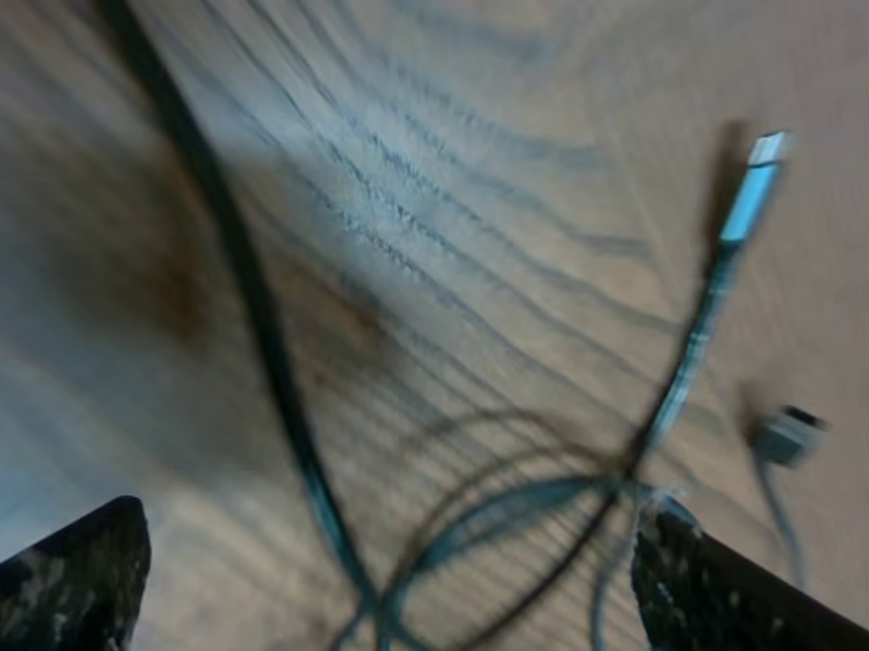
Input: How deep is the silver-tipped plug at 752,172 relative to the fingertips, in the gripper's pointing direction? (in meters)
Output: Approximately 0.104 m.
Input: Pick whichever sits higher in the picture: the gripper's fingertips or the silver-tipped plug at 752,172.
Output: In the picture, the silver-tipped plug at 752,172 appears higher than the gripper's fingertips.
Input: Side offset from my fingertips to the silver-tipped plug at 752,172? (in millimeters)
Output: Roughly 104 mm to the right.
